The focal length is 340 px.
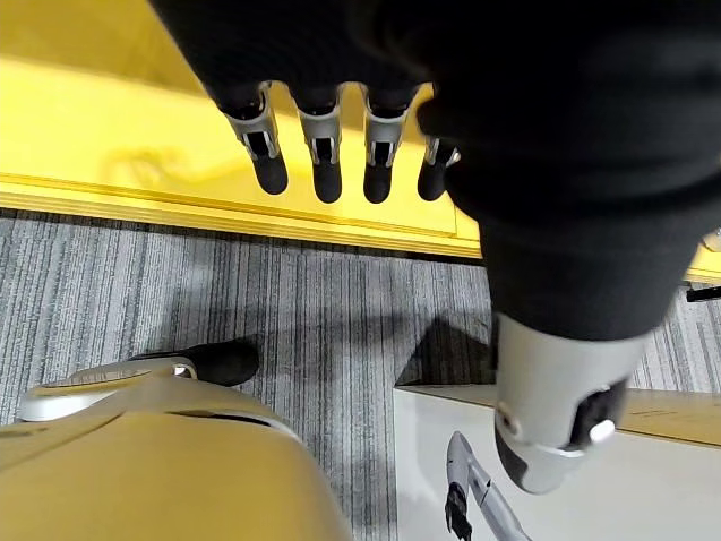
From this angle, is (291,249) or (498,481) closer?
(498,481)

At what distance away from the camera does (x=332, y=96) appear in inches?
4.07

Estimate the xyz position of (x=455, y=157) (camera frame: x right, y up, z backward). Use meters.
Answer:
(0.038, 0.045, -0.135)

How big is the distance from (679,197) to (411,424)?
1.777 feet

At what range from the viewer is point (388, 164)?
0.162m

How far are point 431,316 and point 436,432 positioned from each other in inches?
9.18

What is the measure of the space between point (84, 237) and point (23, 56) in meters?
0.253

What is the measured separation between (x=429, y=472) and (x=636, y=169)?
1.703 feet

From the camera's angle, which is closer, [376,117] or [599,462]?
[376,117]

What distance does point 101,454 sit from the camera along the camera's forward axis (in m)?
0.130

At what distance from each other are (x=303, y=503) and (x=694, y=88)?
139 mm

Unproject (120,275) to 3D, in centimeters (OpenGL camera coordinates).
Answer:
(-35.7, -0.8, -51.6)

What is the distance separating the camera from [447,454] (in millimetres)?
428

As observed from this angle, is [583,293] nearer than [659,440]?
Yes

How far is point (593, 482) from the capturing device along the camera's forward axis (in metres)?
0.251

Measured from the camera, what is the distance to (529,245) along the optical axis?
60mm

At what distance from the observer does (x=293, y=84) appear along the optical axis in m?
0.077

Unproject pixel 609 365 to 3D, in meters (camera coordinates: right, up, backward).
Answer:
(0.054, -0.021, -0.072)

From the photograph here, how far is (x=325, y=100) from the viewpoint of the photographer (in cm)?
10.5

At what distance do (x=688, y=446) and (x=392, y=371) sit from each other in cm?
43.2

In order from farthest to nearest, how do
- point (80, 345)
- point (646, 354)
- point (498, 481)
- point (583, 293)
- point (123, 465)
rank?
point (646, 354) → point (80, 345) → point (498, 481) → point (123, 465) → point (583, 293)

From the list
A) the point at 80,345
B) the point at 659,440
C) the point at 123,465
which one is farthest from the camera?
the point at 80,345

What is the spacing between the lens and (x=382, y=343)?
1.993ft
